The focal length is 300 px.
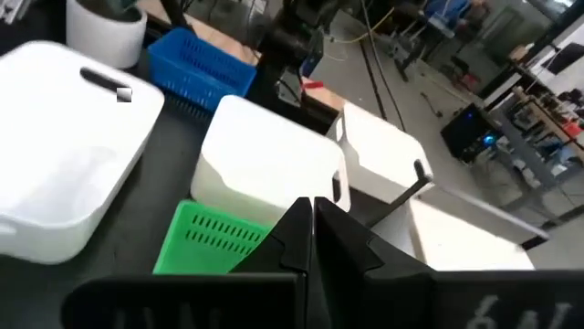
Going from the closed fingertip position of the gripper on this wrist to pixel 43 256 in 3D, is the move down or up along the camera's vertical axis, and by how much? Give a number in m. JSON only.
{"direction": "down", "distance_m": 0.057}

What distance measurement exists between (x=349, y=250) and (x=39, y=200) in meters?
0.337

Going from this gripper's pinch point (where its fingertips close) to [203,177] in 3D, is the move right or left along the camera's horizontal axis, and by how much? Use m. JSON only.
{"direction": "left", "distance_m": 0.106}

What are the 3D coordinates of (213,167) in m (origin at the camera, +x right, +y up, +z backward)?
(-0.081, -0.002, -0.315)

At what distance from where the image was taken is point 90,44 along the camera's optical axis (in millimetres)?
413

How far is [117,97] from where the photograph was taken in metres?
0.348

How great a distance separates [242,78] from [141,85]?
235 millimetres

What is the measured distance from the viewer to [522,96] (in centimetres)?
305.0

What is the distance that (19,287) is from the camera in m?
0.238

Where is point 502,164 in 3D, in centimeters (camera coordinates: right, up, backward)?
(218.3, 0.5, -303.2)

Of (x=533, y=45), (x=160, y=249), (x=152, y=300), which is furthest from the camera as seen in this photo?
(x=533, y=45)

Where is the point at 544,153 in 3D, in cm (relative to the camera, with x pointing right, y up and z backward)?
(238.4, 10.7, -275.8)

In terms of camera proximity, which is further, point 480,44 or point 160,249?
point 480,44

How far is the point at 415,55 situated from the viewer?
3686mm

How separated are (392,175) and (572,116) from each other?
9.994 feet

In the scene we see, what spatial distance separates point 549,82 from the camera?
2.960m

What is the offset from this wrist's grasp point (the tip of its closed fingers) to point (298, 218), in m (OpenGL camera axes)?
(-0.008, 0.003, 0.024)

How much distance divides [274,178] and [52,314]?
290 millimetres

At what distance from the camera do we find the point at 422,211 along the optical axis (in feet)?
1.063

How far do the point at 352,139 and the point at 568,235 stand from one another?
12.110ft

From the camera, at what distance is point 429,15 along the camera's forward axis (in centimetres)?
338.4

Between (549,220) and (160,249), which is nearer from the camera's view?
(160,249)

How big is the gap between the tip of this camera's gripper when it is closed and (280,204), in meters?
0.249

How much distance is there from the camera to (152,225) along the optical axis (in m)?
0.324

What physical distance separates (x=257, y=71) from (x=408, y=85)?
3.764m

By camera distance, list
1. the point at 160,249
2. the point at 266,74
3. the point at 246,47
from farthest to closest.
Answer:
the point at 246,47
the point at 266,74
the point at 160,249

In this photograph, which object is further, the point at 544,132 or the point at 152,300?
the point at 544,132
